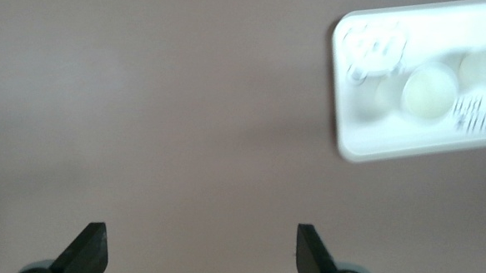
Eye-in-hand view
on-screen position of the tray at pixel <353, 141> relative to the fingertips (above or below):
above
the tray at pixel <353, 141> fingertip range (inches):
15.9
